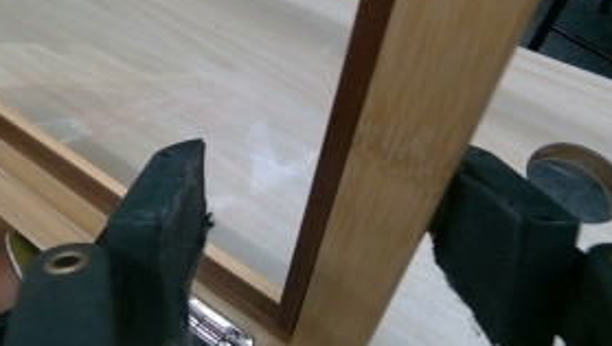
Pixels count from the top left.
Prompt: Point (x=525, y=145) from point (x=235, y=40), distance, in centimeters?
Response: 19.3 cm

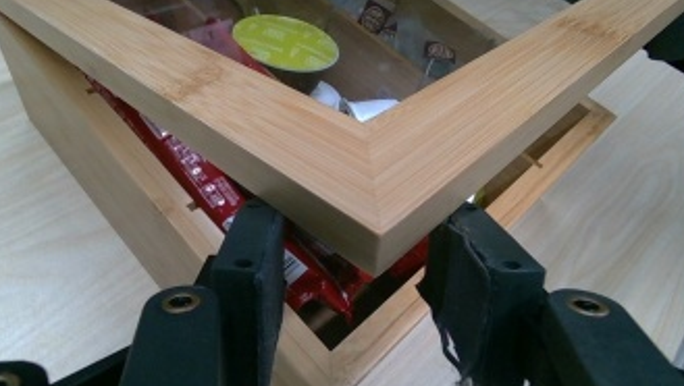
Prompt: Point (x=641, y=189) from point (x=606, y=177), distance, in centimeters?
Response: 2.8 cm

